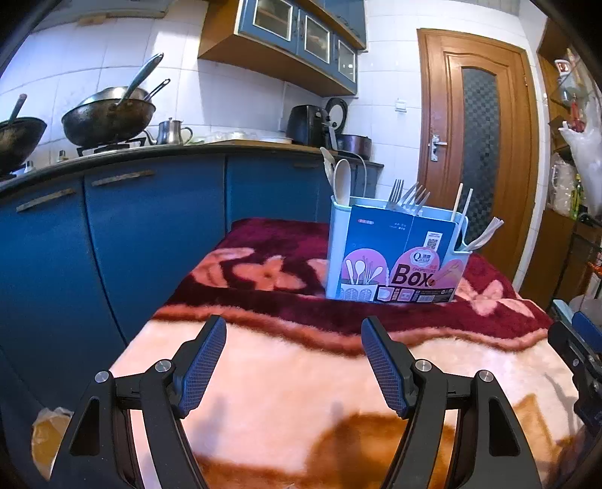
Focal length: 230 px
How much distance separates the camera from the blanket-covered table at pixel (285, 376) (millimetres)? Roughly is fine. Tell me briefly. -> The range from the camera to the blanket-covered table at pixel (285, 376) is 163 millimeters.
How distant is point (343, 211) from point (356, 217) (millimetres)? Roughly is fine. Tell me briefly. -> As the crow flies, point (356, 217) to point (343, 211) is 15 millimeters.
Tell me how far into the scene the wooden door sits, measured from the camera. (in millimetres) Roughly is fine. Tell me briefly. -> In camera coordinates, the wooden door has a depth of 987 millimeters.
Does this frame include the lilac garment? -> no
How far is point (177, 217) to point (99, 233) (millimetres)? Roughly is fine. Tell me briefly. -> Point (99, 233) lies at a distance from point (177, 217) of about 203 millimeters.
